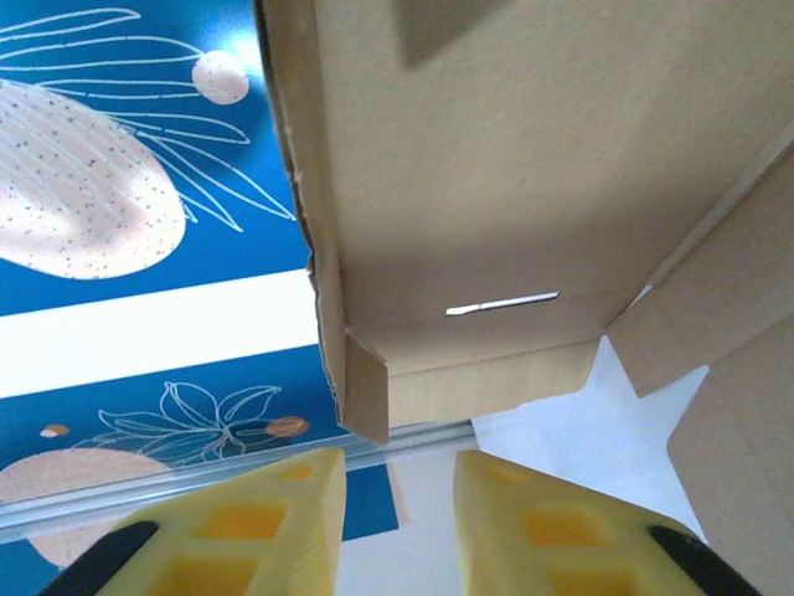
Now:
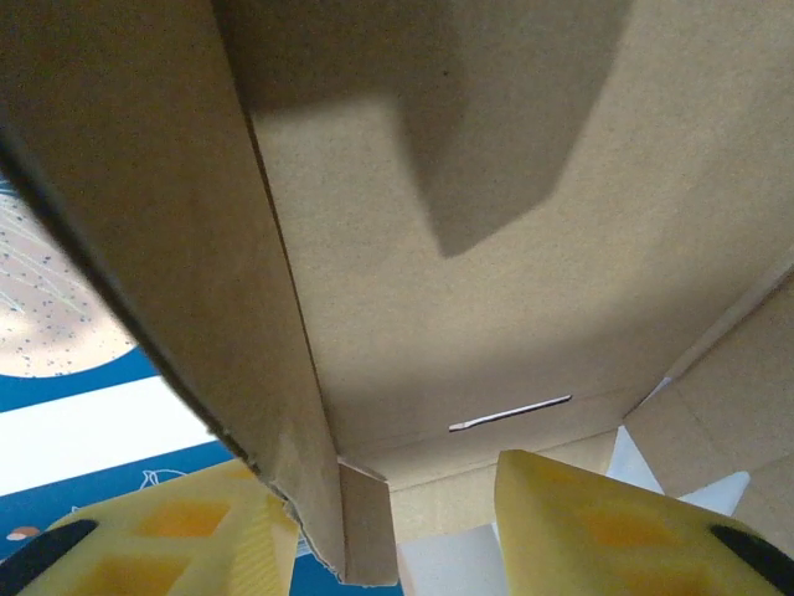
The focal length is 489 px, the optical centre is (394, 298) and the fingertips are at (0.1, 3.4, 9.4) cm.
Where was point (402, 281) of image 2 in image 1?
[414, 133]
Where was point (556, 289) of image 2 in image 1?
[548, 165]
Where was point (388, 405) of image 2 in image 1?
[394, 275]
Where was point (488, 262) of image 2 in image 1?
[489, 124]
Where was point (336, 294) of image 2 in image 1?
[359, 139]
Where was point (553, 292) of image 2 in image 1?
[546, 167]
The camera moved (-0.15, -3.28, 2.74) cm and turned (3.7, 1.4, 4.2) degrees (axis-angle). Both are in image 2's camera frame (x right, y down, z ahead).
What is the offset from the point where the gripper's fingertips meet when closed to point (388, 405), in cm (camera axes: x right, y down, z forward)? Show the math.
Same point in image 1: (394, 275)
Lens distortion: small
With the camera's turn undone = (394, 275) rotated by (-3.7, -1.4, -4.2) degrees = (382, 307)
Disparity in y = 307 - 405 = -98 px
Pixels from centre = 307 - 298 = 9 px
Depth = (focal length * move down - pixels from centre * move ahead) / disparity = (489 * (-3.28) - 9 * 2.74) / (-98) = (-1603.92 - 24.66) / (-98) = -1628.58 / (-98) = 16.6 cm
Right of the camera = (x - centre x) * depth / focal length = (388 - 394) * 16.6 / 489 = -0.2 cm
Down from the camera = (y - centre y) * depth / focal length = (405 - 298) * 16.6 / 489 = 3.6 cm
Offset = (right, down, depth) - fingertips = (-0.2, 3.6, 16.6) - (0.1, 3.4, 9.4) = (-0.3, 0.2, 7.2) cm
Between the fingers? no
